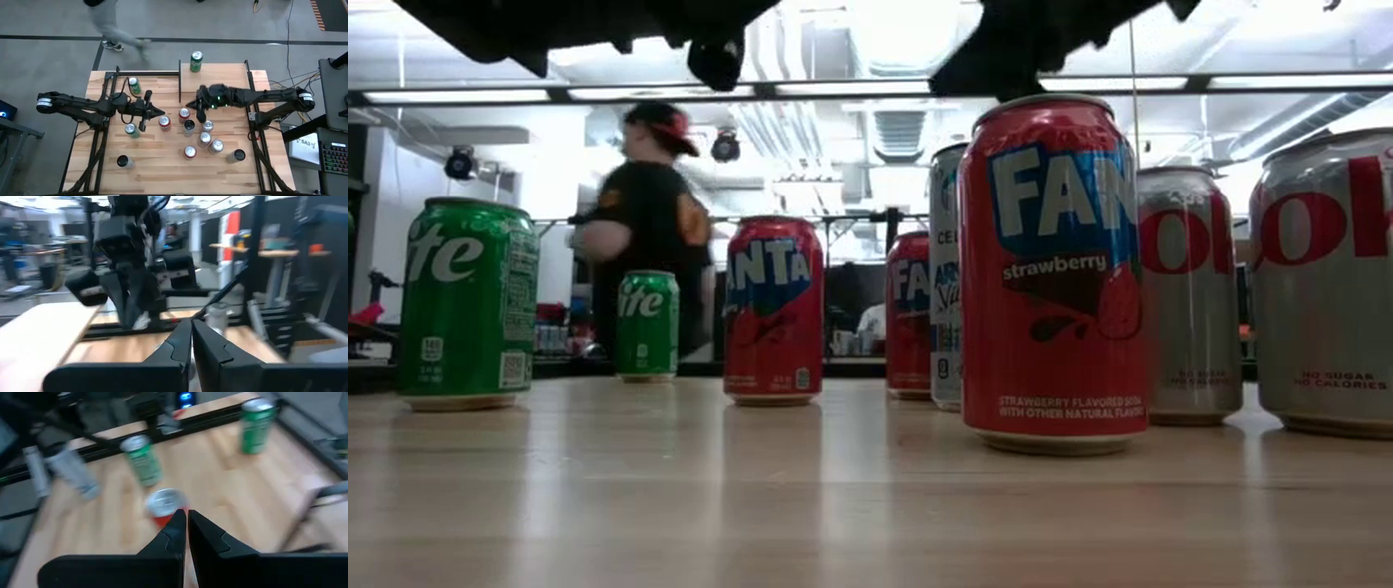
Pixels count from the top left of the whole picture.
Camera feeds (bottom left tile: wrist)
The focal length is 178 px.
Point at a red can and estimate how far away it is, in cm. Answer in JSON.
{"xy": [164, 505], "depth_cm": 27.0}
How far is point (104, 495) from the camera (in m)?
0.488
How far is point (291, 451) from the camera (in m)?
0.454
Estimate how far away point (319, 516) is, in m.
0.187
